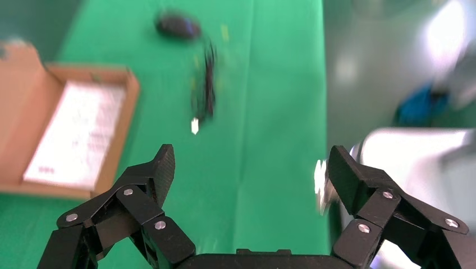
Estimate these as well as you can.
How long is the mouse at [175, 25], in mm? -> 96
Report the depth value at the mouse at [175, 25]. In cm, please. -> 51.0
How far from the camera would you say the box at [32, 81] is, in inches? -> 17.1
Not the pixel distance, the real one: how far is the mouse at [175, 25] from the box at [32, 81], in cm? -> 28.4
